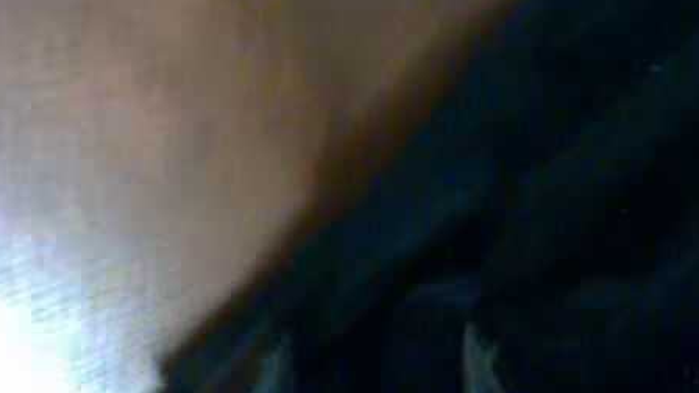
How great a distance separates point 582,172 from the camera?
105 mm

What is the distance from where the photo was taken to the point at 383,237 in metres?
0.104

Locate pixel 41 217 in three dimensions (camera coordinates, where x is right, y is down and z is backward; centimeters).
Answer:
(-5.6, 0.4, -9.6)

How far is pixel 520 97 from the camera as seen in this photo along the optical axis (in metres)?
0.102

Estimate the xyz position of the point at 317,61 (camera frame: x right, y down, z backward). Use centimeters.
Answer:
(-0.6, -2.6, -9.7)

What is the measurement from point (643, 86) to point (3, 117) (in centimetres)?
12.3

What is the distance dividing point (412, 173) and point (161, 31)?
0.054m

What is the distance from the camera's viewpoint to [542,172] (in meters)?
0.106

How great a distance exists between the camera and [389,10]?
0.315ft

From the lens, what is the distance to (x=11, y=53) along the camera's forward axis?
0.276 ft

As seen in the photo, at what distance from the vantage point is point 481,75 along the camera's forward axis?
0.334 ft

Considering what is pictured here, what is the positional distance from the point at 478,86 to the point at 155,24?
0.062m

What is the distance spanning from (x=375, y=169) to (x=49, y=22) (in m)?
0.064

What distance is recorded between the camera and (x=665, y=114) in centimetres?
10.4

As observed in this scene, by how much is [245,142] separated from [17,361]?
63mm

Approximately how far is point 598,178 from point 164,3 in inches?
3.63

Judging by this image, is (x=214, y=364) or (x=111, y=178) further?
(x=214, y=364)

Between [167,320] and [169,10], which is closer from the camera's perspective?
[169,10]

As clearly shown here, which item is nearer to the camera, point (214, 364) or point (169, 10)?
point (169, 10)

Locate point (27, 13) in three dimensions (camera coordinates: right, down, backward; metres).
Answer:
(-0.052, -0.029, -0.082)

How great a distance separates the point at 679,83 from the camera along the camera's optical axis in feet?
0.338
